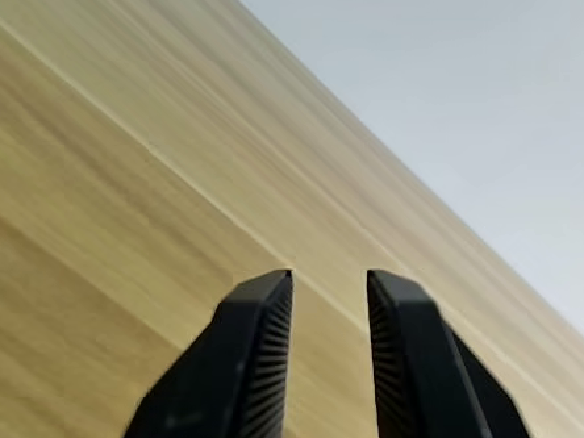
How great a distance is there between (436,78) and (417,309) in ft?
1.734

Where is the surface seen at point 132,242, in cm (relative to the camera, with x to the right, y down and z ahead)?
(-5.9, 0.9, 15.4)

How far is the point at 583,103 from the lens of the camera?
517mm

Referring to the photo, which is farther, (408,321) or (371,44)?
(371,44)

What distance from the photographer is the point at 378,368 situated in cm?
7.6

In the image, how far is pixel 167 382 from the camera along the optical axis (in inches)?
2.52

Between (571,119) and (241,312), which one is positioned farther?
(571,119)

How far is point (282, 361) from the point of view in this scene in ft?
0.255

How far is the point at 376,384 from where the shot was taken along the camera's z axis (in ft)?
0.254

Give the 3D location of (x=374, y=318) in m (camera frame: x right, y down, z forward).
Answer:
(0.017, 0.021, 0.081)

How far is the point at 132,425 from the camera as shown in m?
0.058

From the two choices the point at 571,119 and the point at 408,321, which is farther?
the point at 571,119

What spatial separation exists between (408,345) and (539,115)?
59.3 centimetres

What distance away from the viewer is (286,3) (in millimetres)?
509

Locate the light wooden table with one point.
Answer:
[28, 221]

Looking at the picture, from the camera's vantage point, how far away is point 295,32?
522mm

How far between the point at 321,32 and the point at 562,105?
339 mm

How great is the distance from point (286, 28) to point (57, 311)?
0.488 metres
